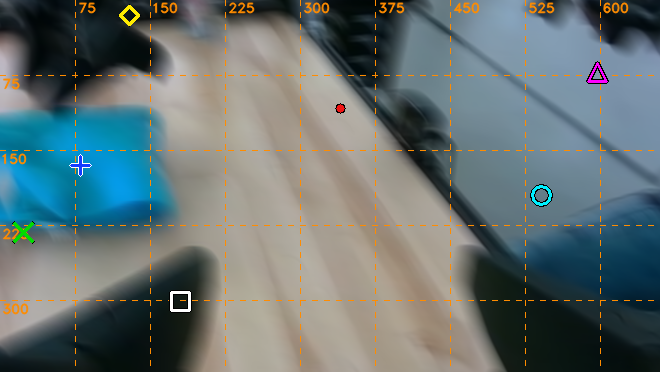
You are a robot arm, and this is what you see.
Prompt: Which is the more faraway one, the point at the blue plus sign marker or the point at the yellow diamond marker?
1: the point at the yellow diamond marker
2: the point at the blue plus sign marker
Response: 1

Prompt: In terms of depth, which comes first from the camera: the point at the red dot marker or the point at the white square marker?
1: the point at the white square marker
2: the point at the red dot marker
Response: 1

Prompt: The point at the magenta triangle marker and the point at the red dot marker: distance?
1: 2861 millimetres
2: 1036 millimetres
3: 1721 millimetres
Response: 1

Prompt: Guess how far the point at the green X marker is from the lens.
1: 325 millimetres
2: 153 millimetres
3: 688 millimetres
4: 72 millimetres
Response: 1

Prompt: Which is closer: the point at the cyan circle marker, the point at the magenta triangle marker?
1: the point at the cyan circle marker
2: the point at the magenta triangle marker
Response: 1

